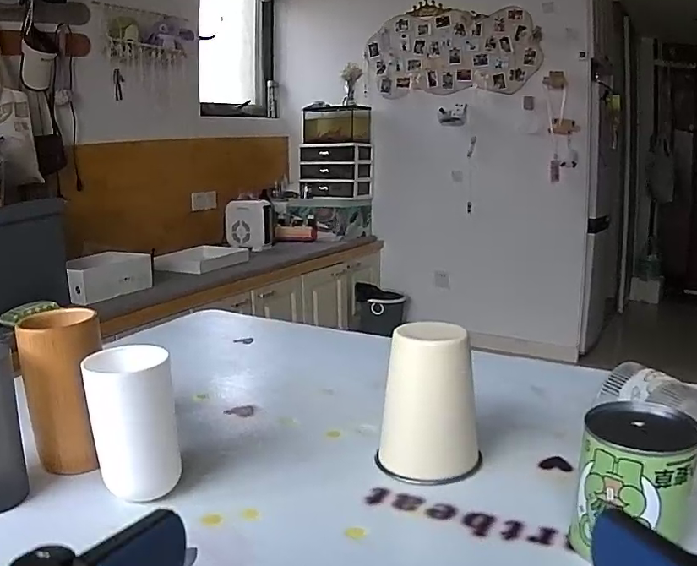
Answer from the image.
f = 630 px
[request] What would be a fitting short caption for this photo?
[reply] Cups and a can on a table
[request] Where along the depth axis is the spot at (166, 117), counting from the camera?
[reply] 2.67 m
[request] Estimate the camera's range to the spot at (13, 511).
[reply] 0.39 m
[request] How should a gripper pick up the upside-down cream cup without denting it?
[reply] Grip it gently around its sides and lift it straight up.
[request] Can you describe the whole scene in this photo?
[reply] A white table with yellow spots and dark lettering holds several cups and a green can, with two dark blue gripper fingers at the bottom edge. Behind it is a room with a long counter over pale cabinets, a small tank on top of a set of drawers, and a bin on the floor. A board covered in small photos hangs on the white wall.
